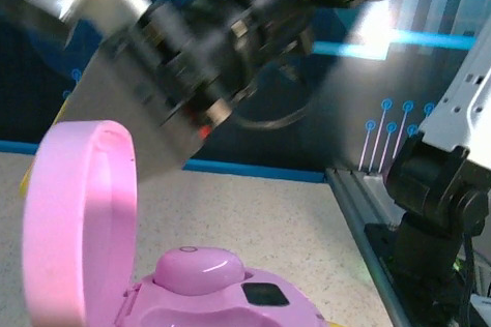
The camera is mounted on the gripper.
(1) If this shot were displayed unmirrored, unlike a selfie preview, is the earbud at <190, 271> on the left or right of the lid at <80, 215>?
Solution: Right.
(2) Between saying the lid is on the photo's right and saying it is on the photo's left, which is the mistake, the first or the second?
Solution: The first.
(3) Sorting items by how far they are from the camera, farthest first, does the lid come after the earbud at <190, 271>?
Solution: Yes.
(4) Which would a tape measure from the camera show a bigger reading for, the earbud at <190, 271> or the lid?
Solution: The earbud.
